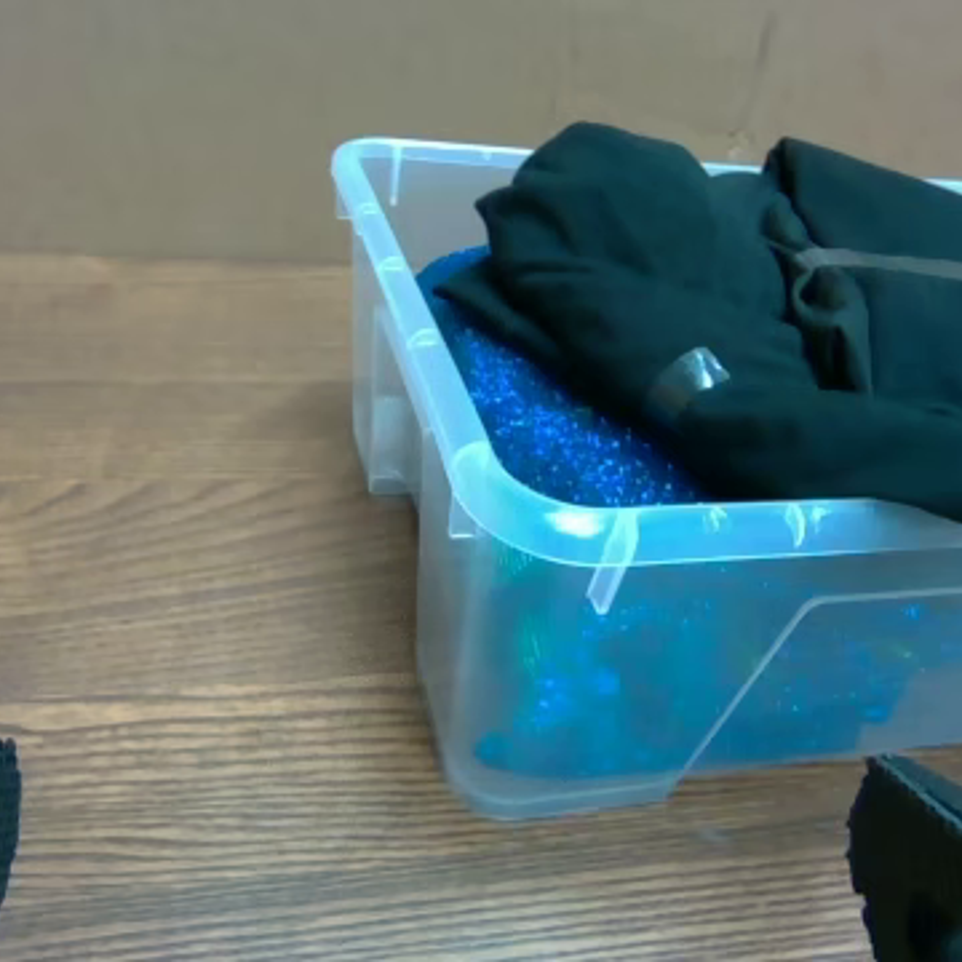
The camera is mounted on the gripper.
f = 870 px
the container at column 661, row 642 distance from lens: 21.7 cm.
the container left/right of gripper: Right.
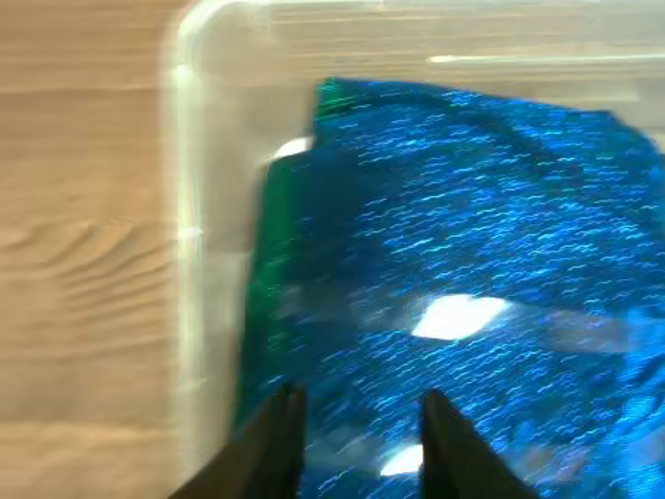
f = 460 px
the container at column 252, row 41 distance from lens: 30.1 cm.
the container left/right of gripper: Left.
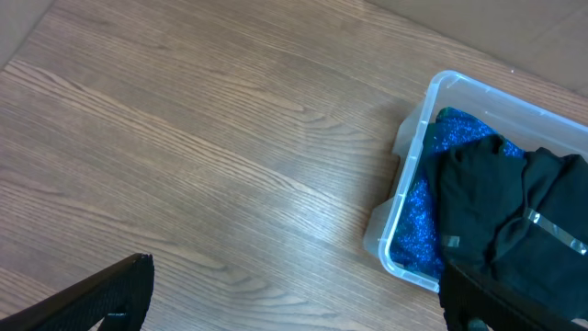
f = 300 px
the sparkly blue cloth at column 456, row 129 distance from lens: 39.3 cm.
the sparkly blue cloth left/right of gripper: Right.
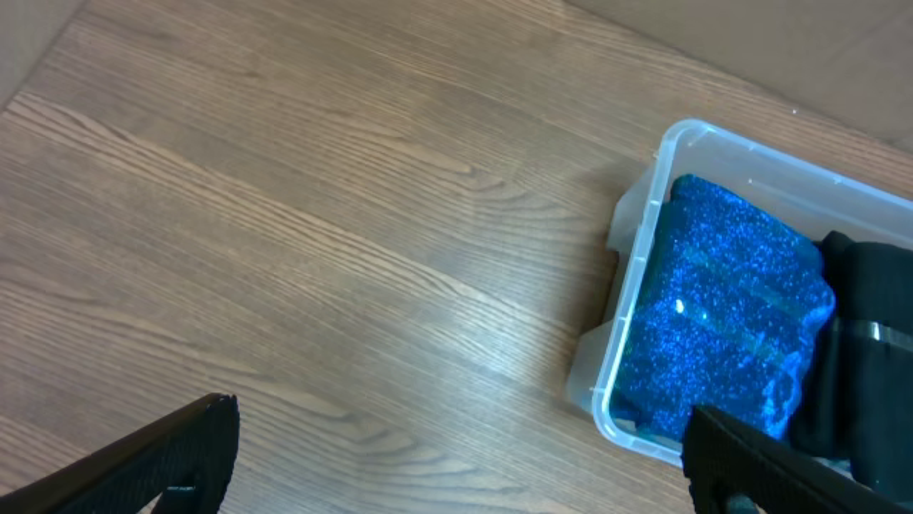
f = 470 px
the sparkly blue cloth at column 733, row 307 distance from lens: 36.9 cm.
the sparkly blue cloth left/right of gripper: Right.
